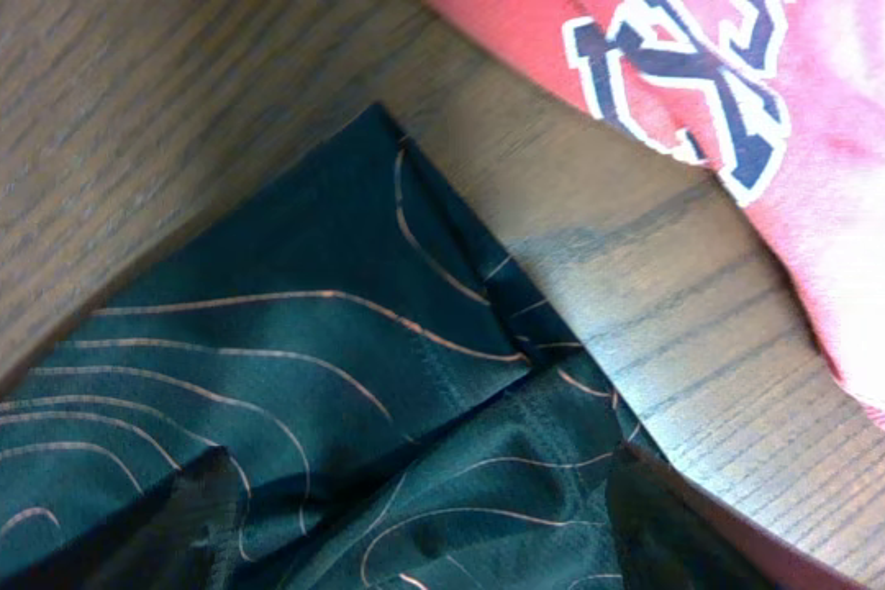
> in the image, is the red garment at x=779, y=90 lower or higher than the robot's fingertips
Higher
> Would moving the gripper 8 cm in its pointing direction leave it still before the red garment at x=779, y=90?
No
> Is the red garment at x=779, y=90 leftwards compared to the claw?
No
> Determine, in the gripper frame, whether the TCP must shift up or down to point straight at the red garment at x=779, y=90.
Up
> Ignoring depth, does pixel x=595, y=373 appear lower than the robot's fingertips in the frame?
No
